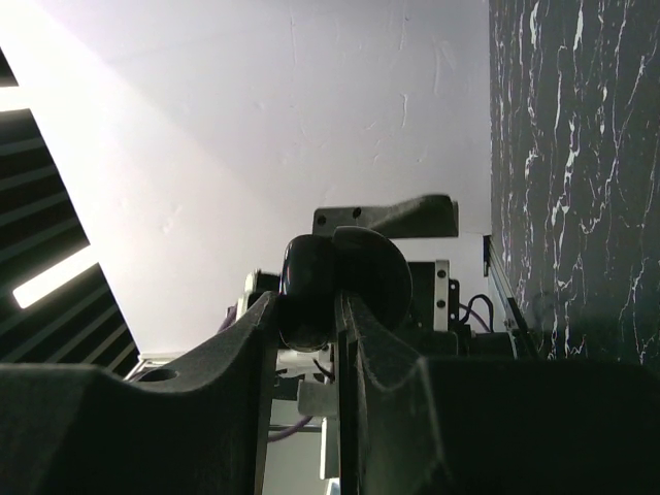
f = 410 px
In the real scene, the round black charging case seen at <330, 273> and the spot at pixel <616, 92> are separated by 235 millimeters, point to point.
The range from the camera to the spot at pixel <616, 92> is 248 millimeters.
The estimated depth of the round black charging case seen at <330, 273> from the camera is 136 millimeters.
Between the spot at pixel <77, 380> and the spot at pixel <454, 248>, the one more in the foreground is the spot at pixel <77, 380>.
The estimated depth of the spot at pixel <113, 52> from the camera is 773 millimeters.
Of the spot at pixel <81, 269> and the spot at pixel <250, 444>, the one with the larger depth is the spot at pixel <81, 269>.
